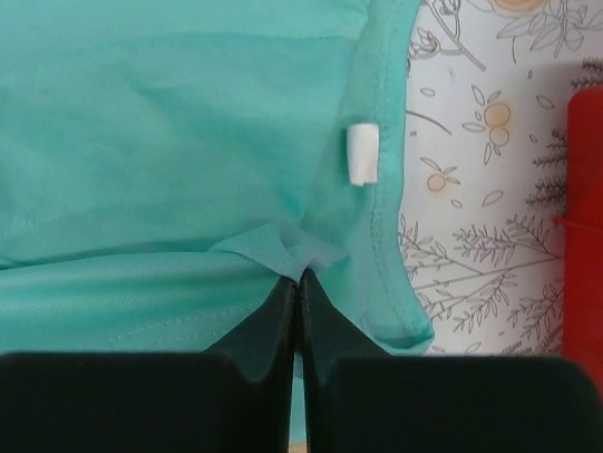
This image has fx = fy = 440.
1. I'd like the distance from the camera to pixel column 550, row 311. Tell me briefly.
The camera is separated from pixel column 550, row 311 by 22.1 cm.
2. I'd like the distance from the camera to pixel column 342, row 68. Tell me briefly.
The camera is separated from pixel column 342, row 68 by 18.7 cm.
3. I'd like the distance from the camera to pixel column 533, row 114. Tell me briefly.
The camera is separated from pixel column 533, row 114 by 20.5 cm.
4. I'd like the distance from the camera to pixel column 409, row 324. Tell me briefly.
The camera is separated from pixel column 409, row 324 by 20.6 cm.
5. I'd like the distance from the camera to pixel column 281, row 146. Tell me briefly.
The camera is separated from pixel column 281, row 146 by 19.0 cm.
